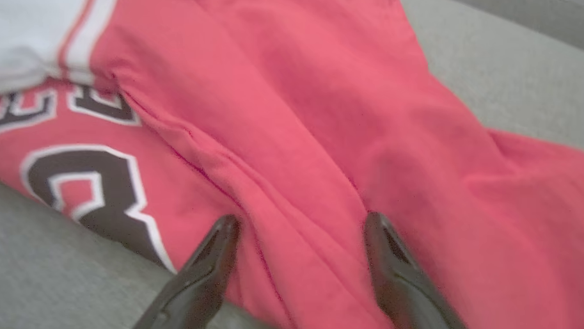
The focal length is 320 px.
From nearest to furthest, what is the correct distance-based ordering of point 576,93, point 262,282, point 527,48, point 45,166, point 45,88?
point 262,282 < point 45,166 < point 45,88 < point 576,93 < point 527,48

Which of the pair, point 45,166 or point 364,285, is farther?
point 45,166

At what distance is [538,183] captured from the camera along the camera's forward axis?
0.095 meters

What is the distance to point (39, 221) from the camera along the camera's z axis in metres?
0.117

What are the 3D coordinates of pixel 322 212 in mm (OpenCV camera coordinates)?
(10, 15, 101)

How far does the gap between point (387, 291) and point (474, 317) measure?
0.025m

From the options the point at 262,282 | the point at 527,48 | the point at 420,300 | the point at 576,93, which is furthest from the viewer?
the point at 527,48

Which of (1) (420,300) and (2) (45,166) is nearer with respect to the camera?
(1) (420,300)

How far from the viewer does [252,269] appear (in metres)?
0.093

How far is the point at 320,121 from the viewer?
0.407ft

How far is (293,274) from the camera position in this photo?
0.086 m

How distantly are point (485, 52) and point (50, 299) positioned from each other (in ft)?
0.783

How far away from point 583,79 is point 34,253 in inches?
10.88

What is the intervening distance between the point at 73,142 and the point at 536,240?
0.528ft

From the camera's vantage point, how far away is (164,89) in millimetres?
129

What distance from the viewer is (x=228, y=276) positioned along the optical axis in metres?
0.093

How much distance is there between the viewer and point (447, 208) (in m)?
0.091

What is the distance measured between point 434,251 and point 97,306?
0.106m

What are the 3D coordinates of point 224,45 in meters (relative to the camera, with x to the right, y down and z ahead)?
(-0.030, -0.052, 0.145)

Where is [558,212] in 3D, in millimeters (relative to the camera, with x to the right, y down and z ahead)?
(80, 14, 90)

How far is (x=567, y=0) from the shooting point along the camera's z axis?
34.9 cm

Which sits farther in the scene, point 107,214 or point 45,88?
point 45,88

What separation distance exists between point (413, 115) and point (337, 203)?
4.0 centimetres
